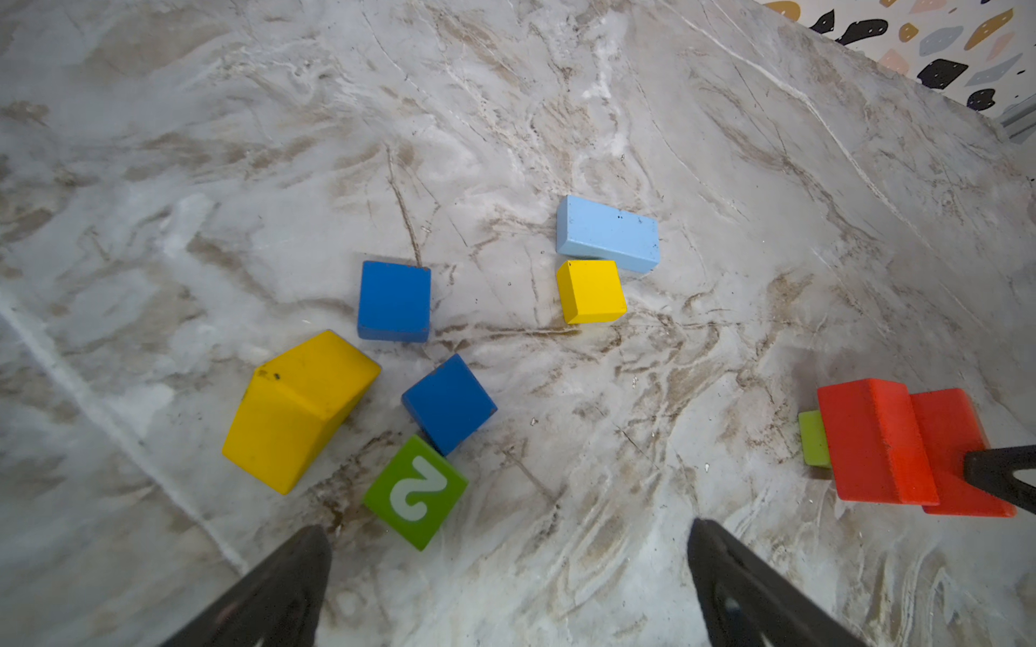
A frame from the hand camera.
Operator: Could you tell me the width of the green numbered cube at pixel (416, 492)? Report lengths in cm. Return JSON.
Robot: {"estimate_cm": 3.0}
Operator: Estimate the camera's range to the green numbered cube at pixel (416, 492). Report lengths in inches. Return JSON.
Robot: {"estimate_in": 5.6}
